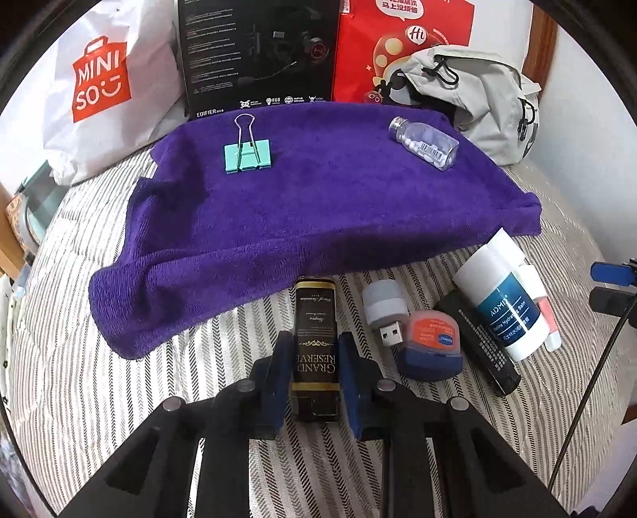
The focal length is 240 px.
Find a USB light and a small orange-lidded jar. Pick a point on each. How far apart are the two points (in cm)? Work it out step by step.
USB light: at (384, 307), depth ≈ 11.9 cm
Small orange-lidded jar: at (432, 347), depth ≈ 10.9 cm
Difference in the image plane ≈ 3.1 cm
Depth difference = 11.9 − 10.9 = 1.0 cm
Straight-line distance = √(difference in the image plane² + depth difference²) = √(3.1² + 1.0²) = 3.3 cm
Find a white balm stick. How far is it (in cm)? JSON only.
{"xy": [500, 303], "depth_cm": 11.5}
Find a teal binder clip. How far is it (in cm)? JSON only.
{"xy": [248, 154], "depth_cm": 19.5}
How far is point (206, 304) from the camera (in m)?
0.12
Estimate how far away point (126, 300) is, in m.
0.09
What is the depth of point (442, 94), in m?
0.22
